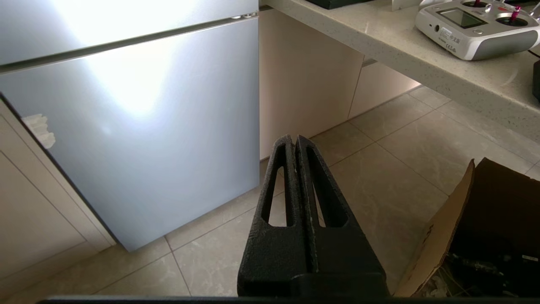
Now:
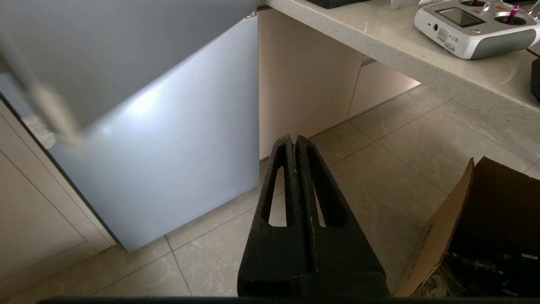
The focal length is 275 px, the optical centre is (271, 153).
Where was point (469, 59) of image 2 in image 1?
[470, 60]
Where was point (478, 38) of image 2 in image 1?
[480, 39]
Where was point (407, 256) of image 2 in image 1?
[407, 257]
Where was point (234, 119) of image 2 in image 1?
[235, 119]
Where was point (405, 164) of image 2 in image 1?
[405, 164]
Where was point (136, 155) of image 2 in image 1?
[136, 155]
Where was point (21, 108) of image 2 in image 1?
[21, 108]
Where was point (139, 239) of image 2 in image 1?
[139, 239]
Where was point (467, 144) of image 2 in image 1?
[467, 145]
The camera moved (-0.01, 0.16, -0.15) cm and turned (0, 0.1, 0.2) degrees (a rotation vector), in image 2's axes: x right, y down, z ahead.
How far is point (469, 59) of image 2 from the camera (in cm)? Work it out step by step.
In image 1: (470, 60)
Lens distortion: small
Without the rotation = (470, 60) rotated by (0, -0.1, -0.2) degrees = (469, 59)
Disparity in x = 469 − 469 = 0 px, too small to triangulate
Depth ≈ 50.5 cm
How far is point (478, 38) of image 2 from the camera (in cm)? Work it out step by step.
In image 1: (480, 39)
Lens distortion: small
Without the rotation = (480, 39) rotated by (0, -0.1, -0.2) degrees = (479, 38)
Disparity in x = 479 − 478 = 1 px, too small to triangulate
Depth ≈ 47.4 cm
